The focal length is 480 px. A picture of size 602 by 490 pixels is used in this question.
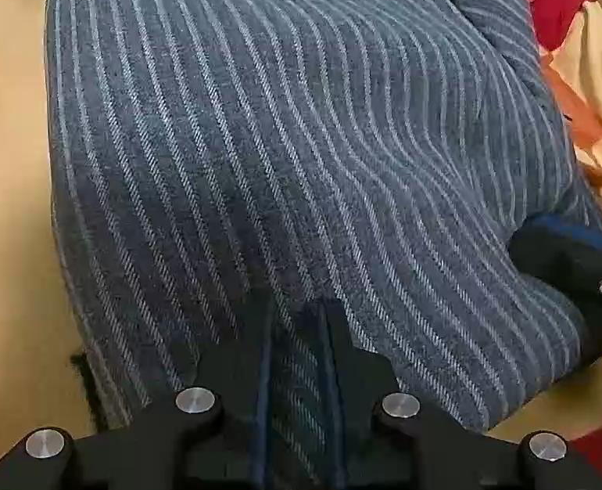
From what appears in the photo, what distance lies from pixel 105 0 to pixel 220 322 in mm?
124

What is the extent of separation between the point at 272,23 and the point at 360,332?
0.102 meters

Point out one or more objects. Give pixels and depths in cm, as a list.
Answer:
- striped garment (266, 127): 12.8 cm

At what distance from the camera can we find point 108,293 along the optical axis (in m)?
0.109

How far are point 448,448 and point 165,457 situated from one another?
0.143 feet

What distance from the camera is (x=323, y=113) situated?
0.451 ft

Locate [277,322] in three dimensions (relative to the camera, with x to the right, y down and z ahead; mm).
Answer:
(-5, 19, 115)

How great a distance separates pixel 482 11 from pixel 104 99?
16.0 cm

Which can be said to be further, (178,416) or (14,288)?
(14,288)

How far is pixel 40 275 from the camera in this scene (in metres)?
0.135

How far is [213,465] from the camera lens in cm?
6.9

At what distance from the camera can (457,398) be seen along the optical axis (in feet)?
0.371

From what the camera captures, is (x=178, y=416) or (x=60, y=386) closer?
(x=178, y=416)

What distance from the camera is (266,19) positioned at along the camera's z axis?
5.83 inches

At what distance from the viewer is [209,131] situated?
0.124m

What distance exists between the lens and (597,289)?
137mm

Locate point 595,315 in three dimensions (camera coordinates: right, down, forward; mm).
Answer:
(98, 26, 138)

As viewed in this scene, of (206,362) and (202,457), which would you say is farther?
(206,362)
